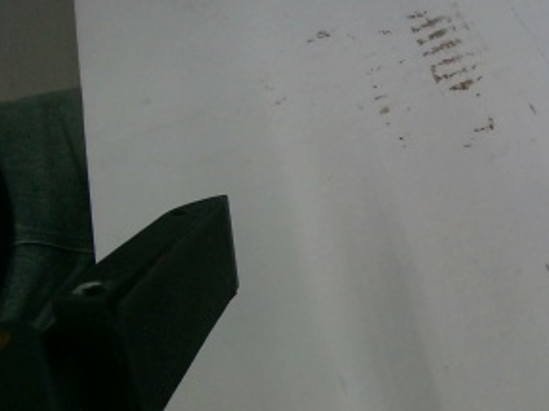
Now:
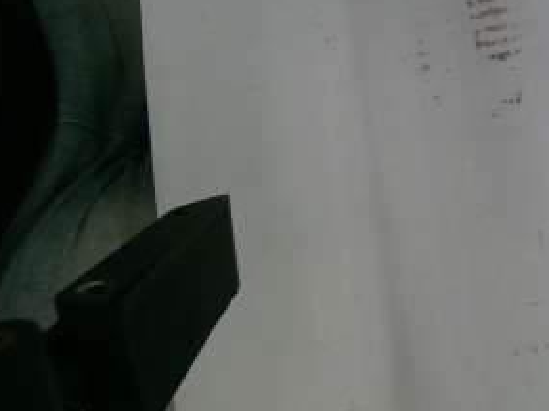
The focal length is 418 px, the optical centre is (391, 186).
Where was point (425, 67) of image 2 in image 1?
[385, 110]
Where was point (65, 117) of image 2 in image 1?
[24, 238]
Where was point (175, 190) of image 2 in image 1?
hidden
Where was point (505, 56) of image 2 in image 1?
[467, 85]
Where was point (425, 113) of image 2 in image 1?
[392, 156]
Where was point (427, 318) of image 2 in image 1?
[433, 394]
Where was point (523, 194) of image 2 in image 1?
[517, 224]
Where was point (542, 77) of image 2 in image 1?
[511, 99]
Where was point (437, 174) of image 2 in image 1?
[415, 220]
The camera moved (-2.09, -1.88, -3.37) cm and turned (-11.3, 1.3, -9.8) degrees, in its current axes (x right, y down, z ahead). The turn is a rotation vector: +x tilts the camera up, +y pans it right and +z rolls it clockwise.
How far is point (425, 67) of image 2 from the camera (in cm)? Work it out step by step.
Same point in image 1: (385, 110)
Lens distortion: small
Without the rotation = (385, 110) rotated by (11.3, -1.3, 9.8) degrees = (396, 20)
Parallax in y = 20 − 67 = -47 px
Pixels from centre = 20 − 186 = -166 px
Depth = (focal length × move down − pixels from centre × move ahead) / parallax = (418 × (-1.88) − (-166) × (-3.37)) / (-47) = (-785.84 − 559.42) / (-47) = -1345.26 / (-47) = 28.6 cm
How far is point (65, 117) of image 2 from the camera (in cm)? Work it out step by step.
Same point in image 1: (24, 238)
Lens distortion: small
Without the rotation = (24, 238) rotated by (11.3, -1.3, 9.8) degrees = (7, 90)
Parallax in x = 7 − 65 = -58 px
Pixels from centre = 7 − 391 = -384 px
Depth = (focal length × move right − pixels from centre × move ahead) / parallax = (418 × (-2.09) − (-384) × (-3.37)) / (-58) = (-873.62 − 1294.08) / (-58) = -2167.7 / (-58) = 37.4 cm
